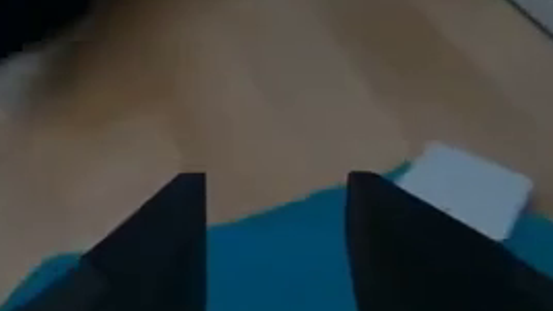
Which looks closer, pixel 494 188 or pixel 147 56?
pixel 494 188

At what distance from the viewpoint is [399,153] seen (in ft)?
0.894

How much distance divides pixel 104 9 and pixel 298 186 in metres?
0.149

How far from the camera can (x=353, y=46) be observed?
1.021 feet

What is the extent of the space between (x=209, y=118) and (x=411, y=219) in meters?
0.205

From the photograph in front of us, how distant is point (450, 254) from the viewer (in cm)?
7.8

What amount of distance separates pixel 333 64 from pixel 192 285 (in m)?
0.229

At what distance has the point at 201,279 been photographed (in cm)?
9.2

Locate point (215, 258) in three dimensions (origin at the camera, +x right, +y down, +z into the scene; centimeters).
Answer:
(-2.1, 3.5, 23.2)

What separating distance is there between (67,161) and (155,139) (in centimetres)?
3.8

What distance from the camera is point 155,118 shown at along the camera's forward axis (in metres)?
0.288

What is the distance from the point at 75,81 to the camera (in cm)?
30.4

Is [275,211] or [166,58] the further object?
[166,58]

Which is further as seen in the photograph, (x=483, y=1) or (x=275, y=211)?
(x=483, y=1)

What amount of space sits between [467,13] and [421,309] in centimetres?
26.8

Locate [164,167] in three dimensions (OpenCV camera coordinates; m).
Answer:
(-0.046, 0.005, 0.272)

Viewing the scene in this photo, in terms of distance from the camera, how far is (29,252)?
0.817 ft

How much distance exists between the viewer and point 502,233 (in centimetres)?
21.7

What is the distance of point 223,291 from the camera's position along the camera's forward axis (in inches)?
8.79

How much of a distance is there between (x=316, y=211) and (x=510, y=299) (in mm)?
176

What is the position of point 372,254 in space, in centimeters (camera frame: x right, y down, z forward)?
(1.3, 1.3, 9.4)
